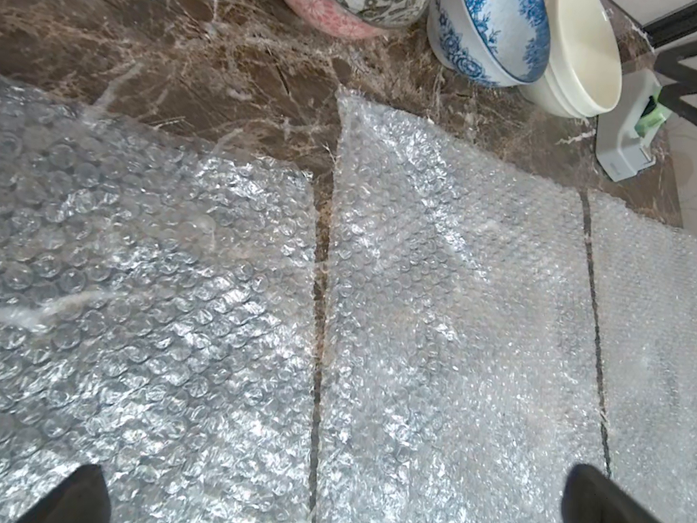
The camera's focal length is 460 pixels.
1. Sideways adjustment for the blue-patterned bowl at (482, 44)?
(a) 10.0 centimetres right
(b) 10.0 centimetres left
a
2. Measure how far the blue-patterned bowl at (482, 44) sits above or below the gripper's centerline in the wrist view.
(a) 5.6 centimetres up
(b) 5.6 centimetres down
a
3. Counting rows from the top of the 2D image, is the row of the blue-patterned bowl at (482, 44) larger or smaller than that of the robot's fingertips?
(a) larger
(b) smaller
b
